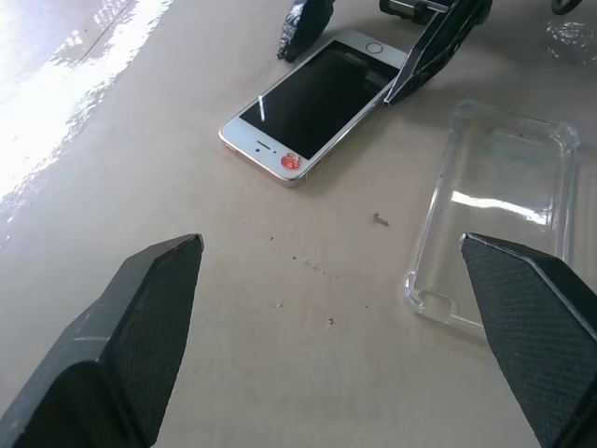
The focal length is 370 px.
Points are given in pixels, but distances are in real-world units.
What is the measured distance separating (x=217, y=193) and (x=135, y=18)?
18.0 cm

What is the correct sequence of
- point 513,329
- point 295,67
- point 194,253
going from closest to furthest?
point 513,329, point 194,253, point 295,67

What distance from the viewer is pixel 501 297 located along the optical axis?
0.08m

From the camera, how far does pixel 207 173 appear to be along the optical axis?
0.19 m

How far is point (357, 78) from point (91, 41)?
7.50 inches

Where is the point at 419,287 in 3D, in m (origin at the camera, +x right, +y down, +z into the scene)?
(0.052, 0.027, 0.160)

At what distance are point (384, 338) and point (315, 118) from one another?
123mm

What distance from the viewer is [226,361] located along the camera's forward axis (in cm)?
14.6

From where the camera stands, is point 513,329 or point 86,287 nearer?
point 513,329

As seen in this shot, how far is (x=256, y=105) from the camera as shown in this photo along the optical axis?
0.21 meters

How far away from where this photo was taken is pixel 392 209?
0.594 feet

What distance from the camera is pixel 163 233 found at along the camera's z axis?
0.18m

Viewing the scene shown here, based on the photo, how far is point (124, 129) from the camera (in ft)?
0.70

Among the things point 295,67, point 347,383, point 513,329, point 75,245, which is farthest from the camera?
point 295,67

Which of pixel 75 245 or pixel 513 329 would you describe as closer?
pixel 513 329

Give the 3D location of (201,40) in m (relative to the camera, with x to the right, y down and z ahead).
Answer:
(-0.067, -0.128, 0.253)

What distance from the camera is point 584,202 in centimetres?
17.6

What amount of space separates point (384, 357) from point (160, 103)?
0.622 ft

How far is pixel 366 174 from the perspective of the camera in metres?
0.19

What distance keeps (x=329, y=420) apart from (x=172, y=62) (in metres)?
0.23

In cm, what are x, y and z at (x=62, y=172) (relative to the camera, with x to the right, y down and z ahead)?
(-12.9, -2.9, 19.8)

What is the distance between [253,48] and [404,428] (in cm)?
23.5

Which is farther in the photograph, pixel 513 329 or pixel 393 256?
pixel 393 256
